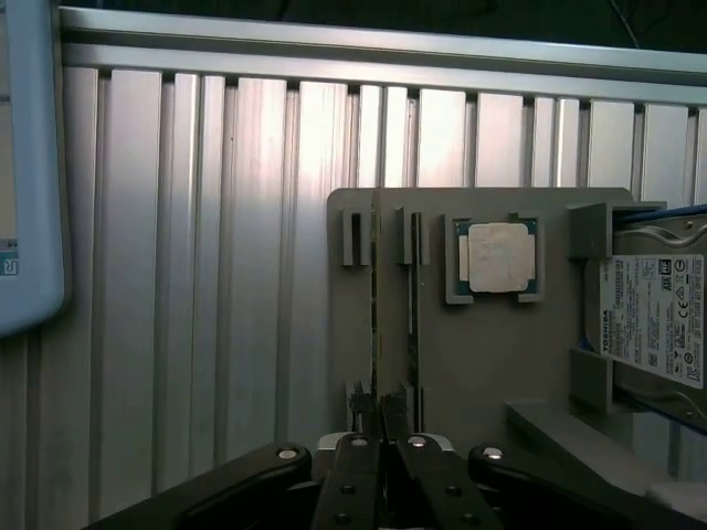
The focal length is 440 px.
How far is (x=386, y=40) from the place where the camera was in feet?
0.932

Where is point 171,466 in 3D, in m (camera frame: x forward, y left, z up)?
(0.281, 0.118, -0.128)

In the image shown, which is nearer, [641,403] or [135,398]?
[641,403]

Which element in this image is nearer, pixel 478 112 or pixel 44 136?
pixel 44 136

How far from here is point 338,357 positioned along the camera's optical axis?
28.0 centimetres

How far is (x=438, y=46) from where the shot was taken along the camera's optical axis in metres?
0.287

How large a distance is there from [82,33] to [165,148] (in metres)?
0.087

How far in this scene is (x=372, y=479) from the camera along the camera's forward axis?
8.8cm

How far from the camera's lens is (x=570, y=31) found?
1130 millimetres

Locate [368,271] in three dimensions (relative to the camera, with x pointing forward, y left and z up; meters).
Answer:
(0.279, -0.010, 0.000)

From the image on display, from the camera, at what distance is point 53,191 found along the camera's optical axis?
24.6cm

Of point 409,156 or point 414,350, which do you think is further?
point 409,156

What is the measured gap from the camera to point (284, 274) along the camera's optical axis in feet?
0.935

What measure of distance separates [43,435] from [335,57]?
30.9 centimetres

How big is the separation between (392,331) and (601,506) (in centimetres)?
20.0

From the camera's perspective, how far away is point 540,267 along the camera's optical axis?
0.275m

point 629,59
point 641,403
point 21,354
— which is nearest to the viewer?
point 641,403

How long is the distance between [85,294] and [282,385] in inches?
5.45

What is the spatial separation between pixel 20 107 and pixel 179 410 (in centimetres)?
20.0

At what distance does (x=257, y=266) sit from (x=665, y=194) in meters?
0.285

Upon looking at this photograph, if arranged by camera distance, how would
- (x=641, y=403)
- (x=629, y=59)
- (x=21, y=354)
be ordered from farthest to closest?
1. (x=629, y=59)
2. (x=21, y=354)
3. (x=641, y=403)

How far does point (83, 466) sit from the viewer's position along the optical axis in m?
0.278

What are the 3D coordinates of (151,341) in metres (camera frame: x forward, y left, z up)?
(0.279, 0.129, -0.046)
